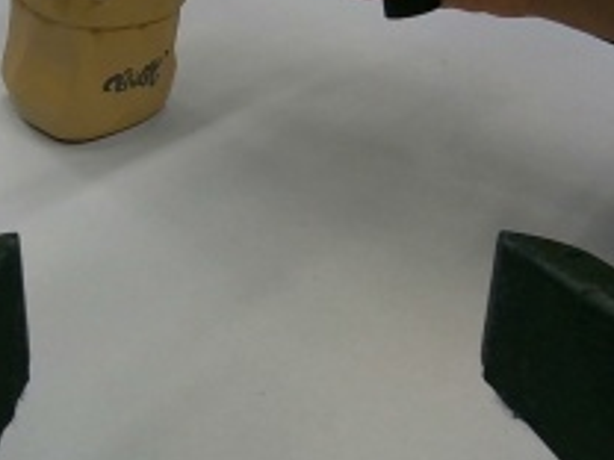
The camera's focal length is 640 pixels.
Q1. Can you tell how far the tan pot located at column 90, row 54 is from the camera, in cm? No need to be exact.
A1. 26cm

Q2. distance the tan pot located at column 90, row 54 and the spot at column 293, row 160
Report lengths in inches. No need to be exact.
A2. 5in

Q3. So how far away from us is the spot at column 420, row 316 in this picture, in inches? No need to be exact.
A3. 11in

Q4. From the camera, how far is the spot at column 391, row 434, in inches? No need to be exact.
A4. 9in

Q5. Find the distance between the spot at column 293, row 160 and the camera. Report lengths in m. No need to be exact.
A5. 0.33m

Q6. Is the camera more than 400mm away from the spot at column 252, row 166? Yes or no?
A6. No

